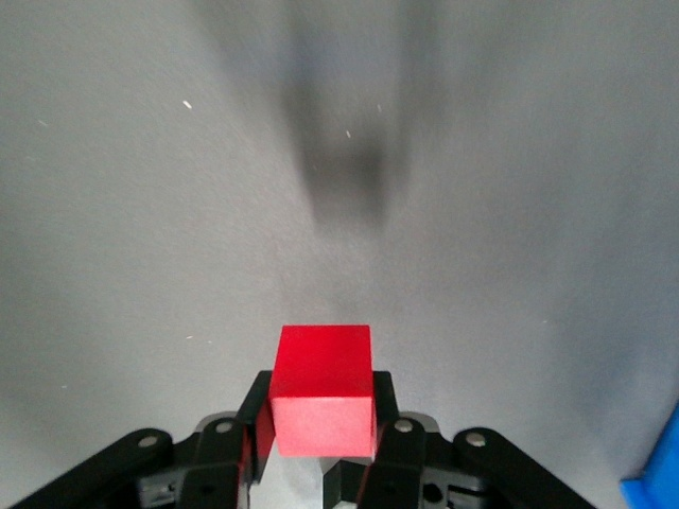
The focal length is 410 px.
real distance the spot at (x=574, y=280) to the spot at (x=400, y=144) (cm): 14.0
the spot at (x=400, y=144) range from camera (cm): 18.7
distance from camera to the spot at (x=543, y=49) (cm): 16.6
